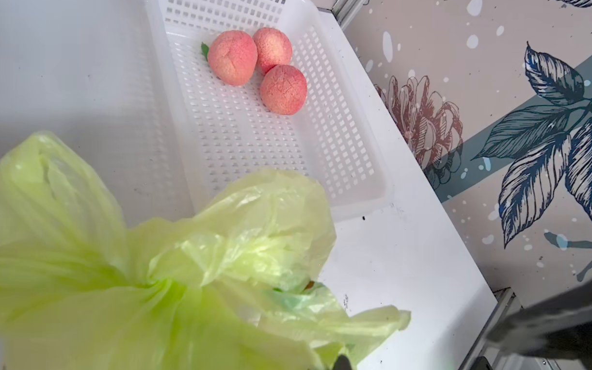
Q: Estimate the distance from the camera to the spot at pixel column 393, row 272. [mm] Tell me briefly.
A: Looks like 506 mm.
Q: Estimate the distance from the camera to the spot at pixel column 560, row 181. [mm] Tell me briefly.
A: Looks like 572 mm.
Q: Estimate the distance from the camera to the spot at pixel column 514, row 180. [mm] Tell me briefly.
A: Looks like 629 mm.
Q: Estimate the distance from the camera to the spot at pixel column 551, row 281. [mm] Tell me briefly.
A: Looks like 616 mm.
